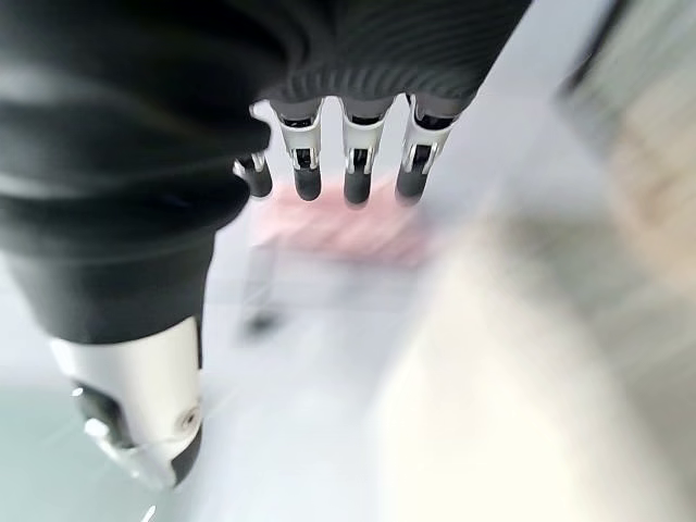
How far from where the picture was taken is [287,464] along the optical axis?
558 millimetres

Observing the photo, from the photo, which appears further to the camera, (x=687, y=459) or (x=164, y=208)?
(x=687, y=459)

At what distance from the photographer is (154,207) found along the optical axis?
0.196 feet

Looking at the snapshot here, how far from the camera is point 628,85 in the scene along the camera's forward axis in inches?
35.25

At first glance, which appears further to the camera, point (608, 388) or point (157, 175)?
point (608, 388)

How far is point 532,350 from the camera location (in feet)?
0.734

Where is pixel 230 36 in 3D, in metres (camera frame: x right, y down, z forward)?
(-0.015, -0.036, 0.052)

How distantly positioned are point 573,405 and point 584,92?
123.4cm

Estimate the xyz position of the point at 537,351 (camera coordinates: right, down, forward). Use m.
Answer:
(0.131, 0.048, 0.221)

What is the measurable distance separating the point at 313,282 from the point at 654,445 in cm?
64.3

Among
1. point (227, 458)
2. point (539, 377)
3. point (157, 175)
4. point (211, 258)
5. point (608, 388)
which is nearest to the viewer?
point (157, 175)

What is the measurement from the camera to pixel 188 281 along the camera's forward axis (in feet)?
0.233

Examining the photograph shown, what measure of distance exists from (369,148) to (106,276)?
0.417 ft

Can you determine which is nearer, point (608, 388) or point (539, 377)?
point (608, 388)

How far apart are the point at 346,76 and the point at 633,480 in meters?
0.216

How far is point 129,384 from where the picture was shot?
0.070 m

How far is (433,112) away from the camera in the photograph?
113 mm

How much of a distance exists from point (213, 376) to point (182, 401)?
0.606 metres

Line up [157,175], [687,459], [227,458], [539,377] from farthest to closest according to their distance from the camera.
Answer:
[227,458] → [539,377] → [687,459] → [157,175]

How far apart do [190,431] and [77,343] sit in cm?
3.9

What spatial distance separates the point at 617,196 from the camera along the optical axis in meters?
0.925

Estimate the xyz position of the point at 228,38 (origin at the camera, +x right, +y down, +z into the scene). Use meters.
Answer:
(-0.016, -0.036, 0.052)

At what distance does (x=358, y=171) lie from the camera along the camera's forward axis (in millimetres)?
173
